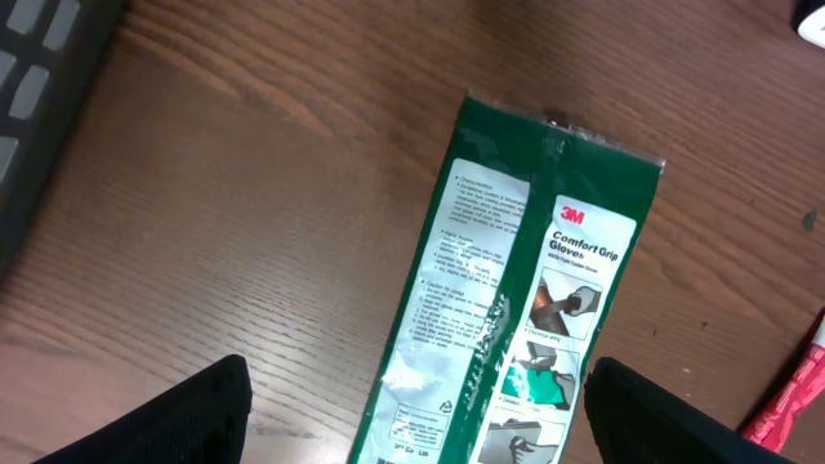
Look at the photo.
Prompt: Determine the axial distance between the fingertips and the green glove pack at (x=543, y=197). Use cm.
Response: Approx. 17.5 cm

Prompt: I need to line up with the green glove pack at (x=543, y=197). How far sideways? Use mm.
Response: 81 mm right

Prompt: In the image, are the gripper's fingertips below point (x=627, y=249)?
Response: Yes

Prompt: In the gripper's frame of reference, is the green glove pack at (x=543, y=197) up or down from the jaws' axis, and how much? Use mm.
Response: 24 mm down

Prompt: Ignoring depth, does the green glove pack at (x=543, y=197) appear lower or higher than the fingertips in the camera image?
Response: Higher

